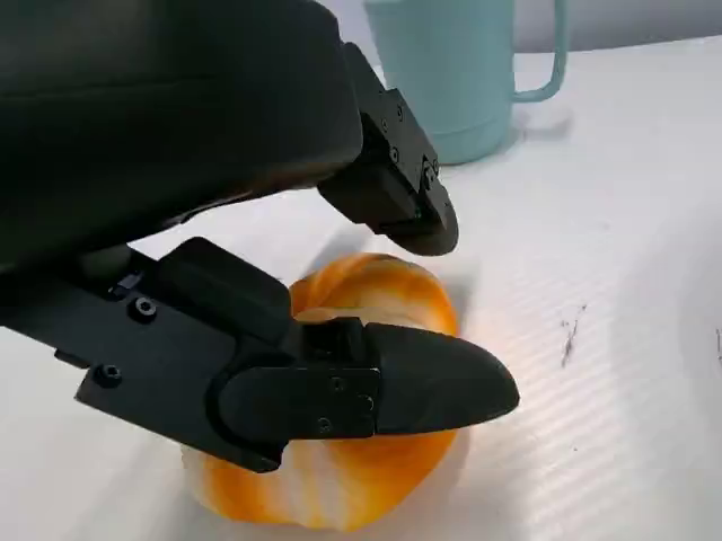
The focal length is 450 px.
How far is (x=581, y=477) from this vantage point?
12.4 centimetres

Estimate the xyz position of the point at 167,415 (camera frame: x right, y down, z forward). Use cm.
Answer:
(-3.6, 2.6, 7.9)

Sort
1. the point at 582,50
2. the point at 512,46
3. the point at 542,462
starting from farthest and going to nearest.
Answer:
the point at 582,50, the point at 512,46, the point at 542,462

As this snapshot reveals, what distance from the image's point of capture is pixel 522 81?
34.8 centimetres

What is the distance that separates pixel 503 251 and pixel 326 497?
0.452 feet

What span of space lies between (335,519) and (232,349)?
58 millimetres

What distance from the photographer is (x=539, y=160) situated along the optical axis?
0.259 meters

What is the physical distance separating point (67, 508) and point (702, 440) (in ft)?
0.680

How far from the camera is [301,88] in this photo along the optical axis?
7.4 cm

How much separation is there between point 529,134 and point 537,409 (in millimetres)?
202

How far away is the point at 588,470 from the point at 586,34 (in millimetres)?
383

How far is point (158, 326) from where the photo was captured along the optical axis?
0.076 m

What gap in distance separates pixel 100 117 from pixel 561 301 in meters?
0.165

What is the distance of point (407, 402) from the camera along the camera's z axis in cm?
9.2

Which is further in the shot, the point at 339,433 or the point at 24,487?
the point at 24,487

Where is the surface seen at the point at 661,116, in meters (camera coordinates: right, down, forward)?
(0.176, -0.094, 0.263)

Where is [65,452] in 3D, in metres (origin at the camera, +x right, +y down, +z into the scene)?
(-0.121, 0.073, 0.176)

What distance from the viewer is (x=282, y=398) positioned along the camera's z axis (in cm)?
8.4

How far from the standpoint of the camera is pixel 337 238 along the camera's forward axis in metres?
0.248

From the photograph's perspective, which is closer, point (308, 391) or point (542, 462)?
point (308, 391)

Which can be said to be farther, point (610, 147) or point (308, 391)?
point (610, 147)

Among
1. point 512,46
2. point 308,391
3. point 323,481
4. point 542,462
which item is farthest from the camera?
point 512,46

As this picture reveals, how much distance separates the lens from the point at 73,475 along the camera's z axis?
6.58 inches
